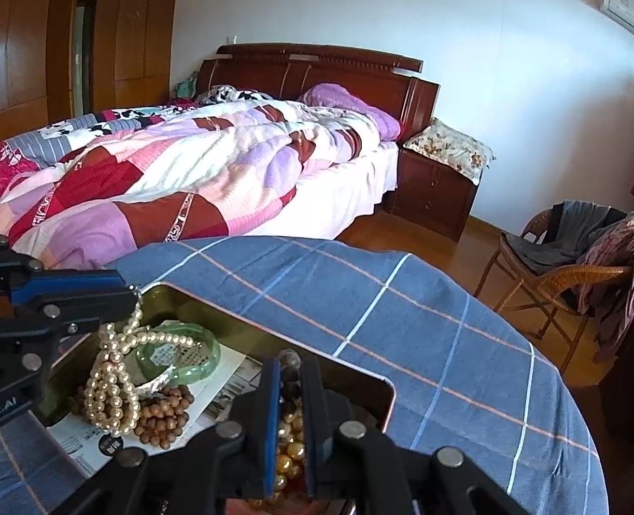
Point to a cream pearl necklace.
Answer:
[112,380]

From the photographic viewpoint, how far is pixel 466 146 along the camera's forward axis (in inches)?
67.61

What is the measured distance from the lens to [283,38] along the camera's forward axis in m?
2.16

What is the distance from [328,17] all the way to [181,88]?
1.52 metres

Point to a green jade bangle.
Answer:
(192,370)

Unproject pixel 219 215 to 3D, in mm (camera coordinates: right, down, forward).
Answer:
(-190, -86, 604)

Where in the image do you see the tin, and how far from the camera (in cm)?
(363, 380), 19.1 cm

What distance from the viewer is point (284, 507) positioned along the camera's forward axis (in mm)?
137

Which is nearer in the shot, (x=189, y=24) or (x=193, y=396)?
(x=193, y=396)

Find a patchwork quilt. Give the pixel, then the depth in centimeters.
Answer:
[192,173], 71.0 centimeters

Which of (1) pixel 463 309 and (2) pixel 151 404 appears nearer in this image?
(2) pixel 151 404

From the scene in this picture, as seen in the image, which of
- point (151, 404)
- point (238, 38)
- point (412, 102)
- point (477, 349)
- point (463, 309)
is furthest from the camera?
point (238, 38)

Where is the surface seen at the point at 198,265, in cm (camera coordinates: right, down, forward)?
(-12.1, 0.6, 31.0)

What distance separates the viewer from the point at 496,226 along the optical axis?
2.06 m

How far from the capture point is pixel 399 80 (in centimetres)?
180.4

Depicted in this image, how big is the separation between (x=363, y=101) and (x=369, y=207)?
0.85 meters

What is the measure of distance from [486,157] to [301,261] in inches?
74.07

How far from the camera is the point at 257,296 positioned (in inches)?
11.52

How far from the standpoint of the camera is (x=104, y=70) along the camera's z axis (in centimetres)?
208.6

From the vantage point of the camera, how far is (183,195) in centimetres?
58.8

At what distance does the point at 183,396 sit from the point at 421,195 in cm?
192.3
